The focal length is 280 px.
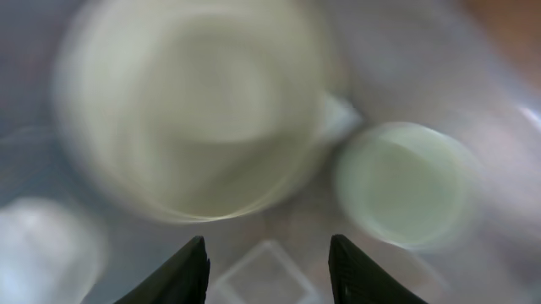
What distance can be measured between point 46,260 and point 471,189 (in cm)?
45.6

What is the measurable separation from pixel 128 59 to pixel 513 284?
1.438ft

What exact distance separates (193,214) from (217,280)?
11.5 centimetres

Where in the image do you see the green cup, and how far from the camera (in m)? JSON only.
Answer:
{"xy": [406, 186], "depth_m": 0.280}

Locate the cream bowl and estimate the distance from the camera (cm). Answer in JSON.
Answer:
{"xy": [195, 111], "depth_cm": 26.4}

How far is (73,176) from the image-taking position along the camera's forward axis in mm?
291

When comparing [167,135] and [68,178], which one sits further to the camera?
[68,178]

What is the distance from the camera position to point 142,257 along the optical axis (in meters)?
0.29

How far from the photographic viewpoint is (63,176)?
0.956ft

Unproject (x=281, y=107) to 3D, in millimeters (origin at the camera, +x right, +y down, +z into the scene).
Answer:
(9, -41, 250)

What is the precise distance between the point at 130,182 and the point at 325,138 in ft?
0.63

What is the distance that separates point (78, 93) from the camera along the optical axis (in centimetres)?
25.1

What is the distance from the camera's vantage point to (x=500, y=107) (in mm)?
277

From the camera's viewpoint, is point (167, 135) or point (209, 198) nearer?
point (209, 198)

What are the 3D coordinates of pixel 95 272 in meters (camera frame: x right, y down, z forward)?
(-0.190, 0.129, 0.293)

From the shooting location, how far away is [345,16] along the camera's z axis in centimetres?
27.9

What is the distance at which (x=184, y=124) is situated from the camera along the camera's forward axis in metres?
0.26

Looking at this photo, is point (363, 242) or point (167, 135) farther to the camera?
point (363, 242)

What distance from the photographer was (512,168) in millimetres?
278
